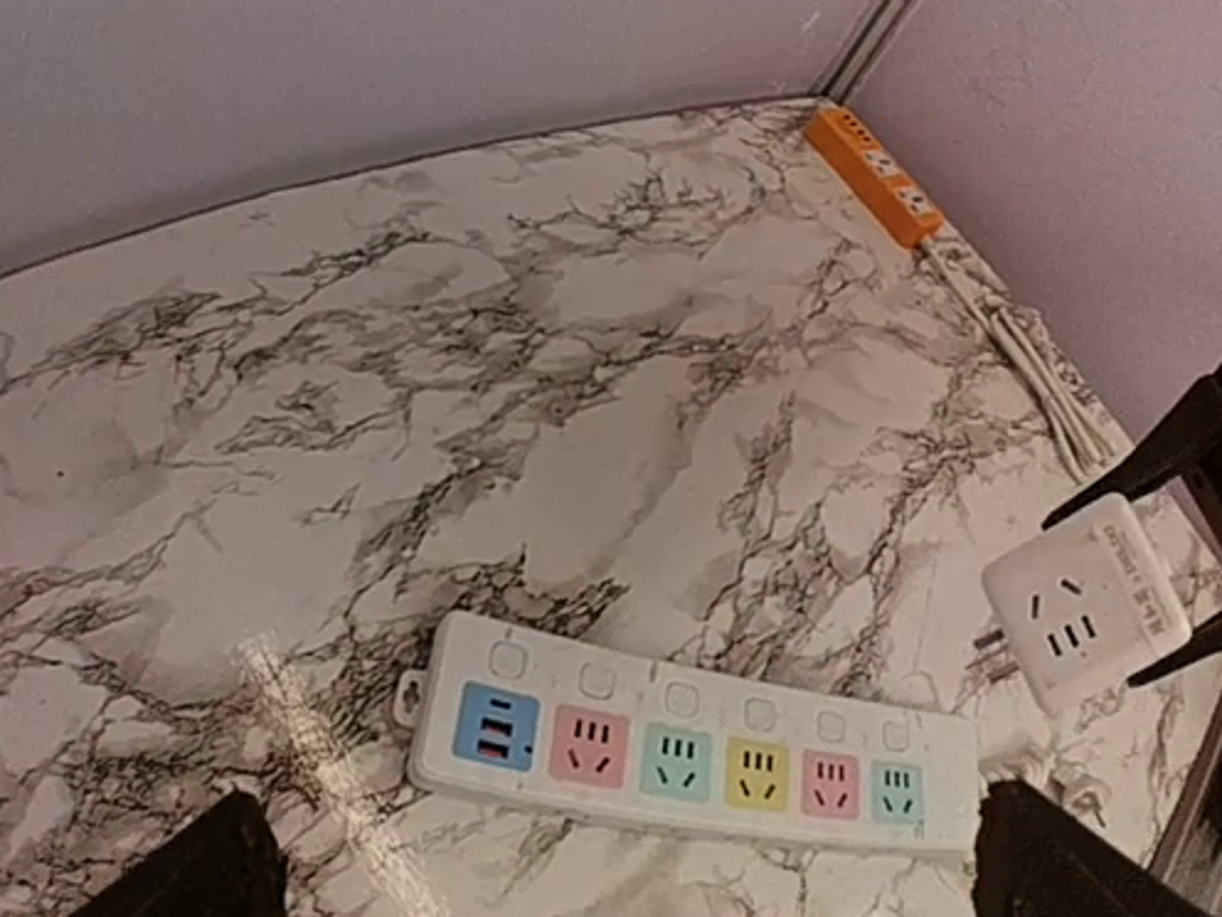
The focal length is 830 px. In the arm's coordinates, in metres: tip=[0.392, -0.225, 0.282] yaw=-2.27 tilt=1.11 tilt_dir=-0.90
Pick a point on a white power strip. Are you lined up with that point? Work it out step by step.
White power strip: at (535, 718)
Spot straight below the gripper: (387, 906)
Gap right in the picture: about 0.054 m
Gap up in the picture: about 0.086 m
Picture right, in the arm's axes = (cos(yaw), sin(yaw)) = (cos(-2.27), sin(-2.27)) = (-0.644, -0.765)
Picture up, in the arm's axes = (-sin(yaw), cos(yaw)) = (0.765, -0.644)
Move = gap right * picture right + gap up * picture up = 0.054 * (-0.644, -0.765) + 0.086 * (0.765, -0.644) = (0.031, -0.097) m
New position = tip + move = (0.392, -0.225) + (0.031, -0.097) = (0.423, -0.322) m
Length of the move = sqrt(0.031^2 + (-0.097)^2) = 0.102 m
Lined up (within 0.02 m)? 0.102 >= 0.02, so no
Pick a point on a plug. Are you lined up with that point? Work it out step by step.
Plug: at (1087, 607)
Spot straight below the gripper: (387, 906)
Gap right in the picture: about 0.182 m
Gap up in the picture: about 0.076 m
Picture right, in the arm's axes = (cos(yaw), sin(yaw)) = (cos(-2.27), sin(-2.27)) = (-0.644, -0.765)
Picture up, in the arm's axes = (-sin(yaw), cos(yaw)) = (0.765, -0.644)
Move = gap right * picture right + gap up * picture up = 0.182 * (-0.644, -0.765) + 0.076 * (0.765, -0.644) = (-0.059, -0.188) m
New position = tip + move = (0.392, -0.225) + (-0.059, -0.188) = (0.333, -0.413) m
Length of the move = sqrt((-0.059)^2 + (-0.188)^2) = 0.197 m
Lined up (within 0.02 m)? 0.197 >= 0.02, so no
